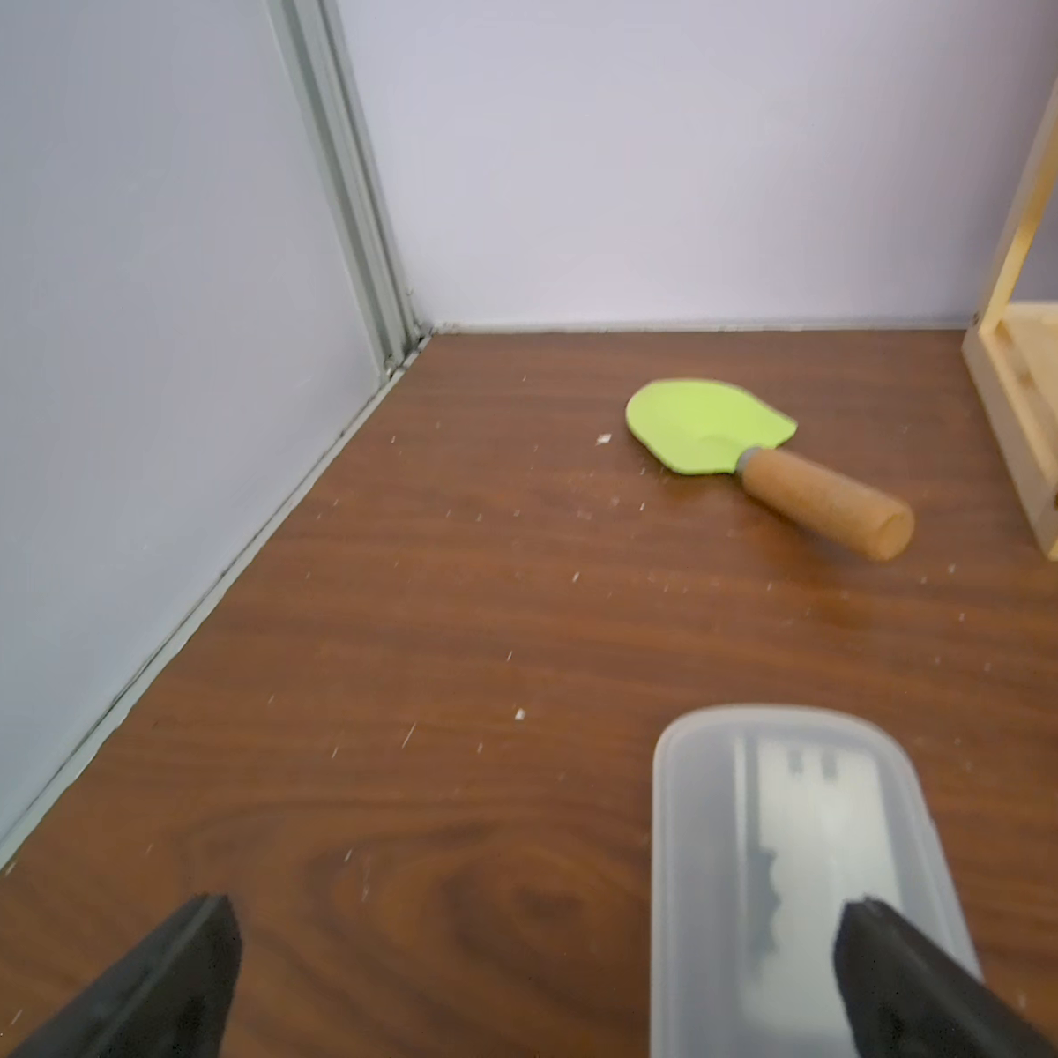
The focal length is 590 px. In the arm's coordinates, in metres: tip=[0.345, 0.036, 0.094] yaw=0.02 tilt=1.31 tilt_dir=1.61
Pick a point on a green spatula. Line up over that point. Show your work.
Green spatula: pixel (710, 430)
Where the gripper would land: (576, 1043)
Error right in the image ≈ 0.087 m
Error up in the image ≈ 0.250 m
Image right, in the arm's axes = (cos(yaw), sin(yaw)) = (cos(0.02), sin(0.02)) = (1.000, 0.020)
Image up, in the arm's axes = (-sin(yaw), cos(yaw)) = (-0.020, 1.000)
Move = error right * image right + error up * image up = 0.087 * (1.000, 0.020) + 0.250 * (-0.020, 1.000) = (0.082, 0.252) m
New position = tip + move = (0.345, 0.036) + (0.082, 0.252) = (0.427, 0.288) m
Length of the move = sqrt(0.082^2 + 0.252^2) = 0.265 m
Lined up before moving (within 0.02 m)? 0.265 >= 0.02, so no
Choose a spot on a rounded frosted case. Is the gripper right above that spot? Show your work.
Rounded frosted case: pixel (792, 825)
Where the gripper would land: (576, 1043)
Error right in the image ≈ 0.067 m
Error up in the image ≈ 0.047 m
Image right, in the arm's axes = (cos(yaw), sin(yaw)) = (cos(0.02), sin(0.02)) = (1.000, 0.020)
Image up, in the arm's axes = (-sin(yaw), cos(yaw)) = (-0.020, 1.000)
Move = error right * image right + error up * image up = 0.067 * (1.000, 0.020) + 0.047 * (-0.020, 1.000) = (0.066, 0.048) m
New position = tip + move = (0.345, 0.036) + (0.066, 0.048) = (0.411, 0.084) m
Length of the move = sqrt(0.066^2 + 0.048^2) = 0.082 m
Lined up (within 0.02 m)? 0.082 >= 0.02, so no
